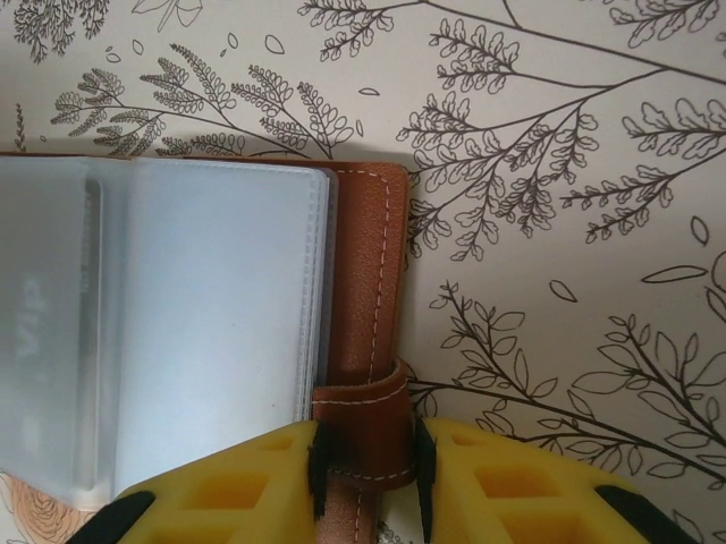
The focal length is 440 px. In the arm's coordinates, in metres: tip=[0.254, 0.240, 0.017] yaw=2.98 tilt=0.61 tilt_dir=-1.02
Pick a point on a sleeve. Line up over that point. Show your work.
Sleeve: at (27, 328)
Spot straight below the gripper: (371, 440)
Gap right in the image: about -0.108 m
Gap up in the image: about 0.021 m
Image right, in the arm's axes = (cos(yaw), sin(yaw)) = (cos(2.98), sin(2.98)) = (-0.987, 0.161)
Image up, in the arm's axes = (-sin(yaw), cos(yaw)) = (-0.161, -0.987)
Move = gap right * image right + gap up * image up = -0.108 * (-0.987, 0.161) + 0.021 * (-0.161, -0.987) = (0.103, -0.038) m
New position = tip + move = (0.254, 0.240) + (0.103, -0.038) = (0.357, 0.202) m
Length of the move = sqrt(0.103^2 + (-0.038)^2) = 0.110 m
Lined up to begin with (within 0.02 m)? 0.110 >= 0.02, so no
